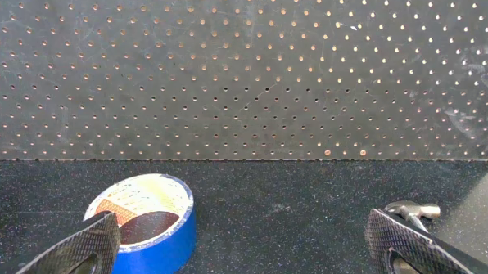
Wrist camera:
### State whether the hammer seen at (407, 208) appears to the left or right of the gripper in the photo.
right

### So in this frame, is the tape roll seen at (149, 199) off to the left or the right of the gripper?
left

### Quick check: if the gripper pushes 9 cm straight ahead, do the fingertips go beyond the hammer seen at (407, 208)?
no

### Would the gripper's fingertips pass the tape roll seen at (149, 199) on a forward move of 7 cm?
no

